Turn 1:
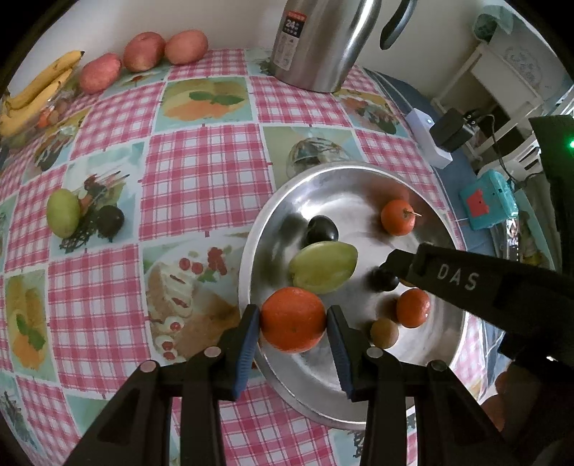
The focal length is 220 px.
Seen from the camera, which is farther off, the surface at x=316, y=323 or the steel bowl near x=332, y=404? steel bowl near x=332, y=404
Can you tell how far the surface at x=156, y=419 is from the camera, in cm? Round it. 4
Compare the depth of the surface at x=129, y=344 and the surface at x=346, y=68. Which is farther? surface at x=346, y=68
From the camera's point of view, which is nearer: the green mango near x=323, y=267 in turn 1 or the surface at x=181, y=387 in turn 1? surface at x=181, y=387 in turn 1
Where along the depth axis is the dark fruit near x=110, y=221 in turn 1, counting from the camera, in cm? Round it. 13
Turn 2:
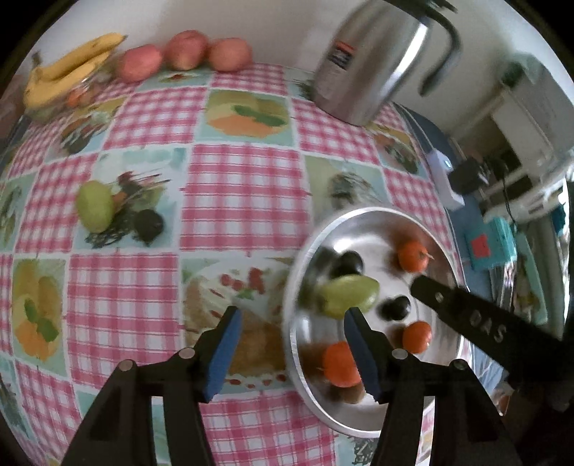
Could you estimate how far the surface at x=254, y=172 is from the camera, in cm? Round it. 21
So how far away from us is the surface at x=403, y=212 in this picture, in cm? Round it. 22
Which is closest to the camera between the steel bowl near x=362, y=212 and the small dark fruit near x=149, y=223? small dark fruit
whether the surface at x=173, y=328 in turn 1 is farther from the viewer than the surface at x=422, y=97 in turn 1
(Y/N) N.
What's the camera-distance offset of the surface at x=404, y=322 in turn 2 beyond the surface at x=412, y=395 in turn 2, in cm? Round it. 16
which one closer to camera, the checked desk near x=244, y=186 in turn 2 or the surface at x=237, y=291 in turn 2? surface at x=237, y=291 in turn 2
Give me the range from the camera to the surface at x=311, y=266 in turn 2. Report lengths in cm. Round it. 17
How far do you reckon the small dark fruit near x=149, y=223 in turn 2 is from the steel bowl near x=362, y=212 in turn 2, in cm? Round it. 19
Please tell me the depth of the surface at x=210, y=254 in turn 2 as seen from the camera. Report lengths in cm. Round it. 17
